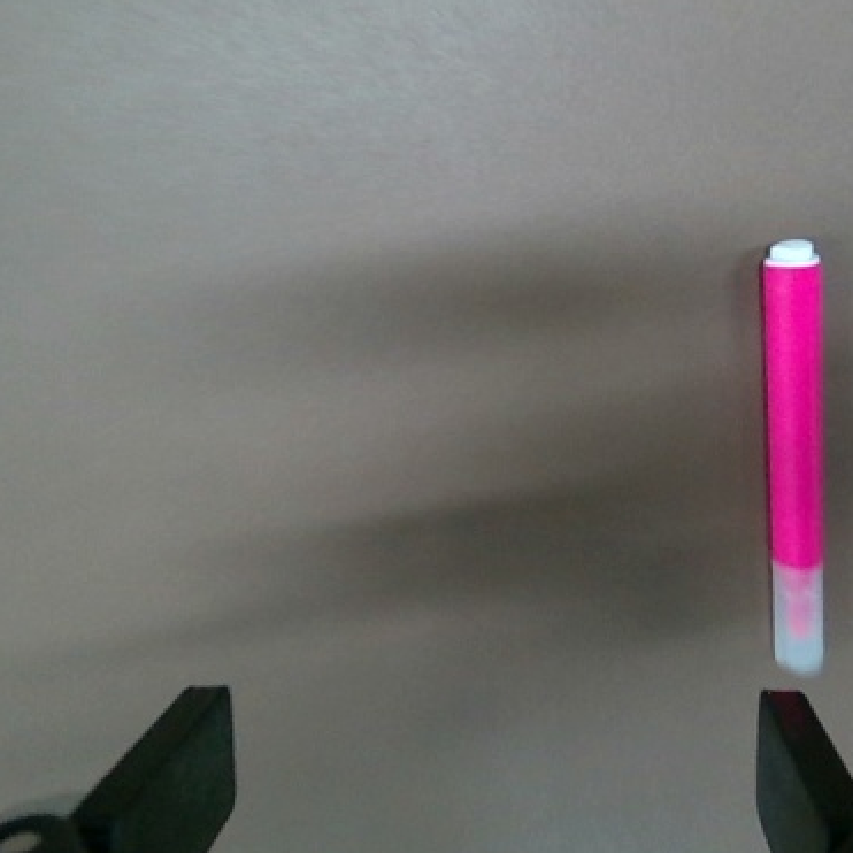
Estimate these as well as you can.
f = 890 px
From the lens, the pink marker is about 10 inches away.
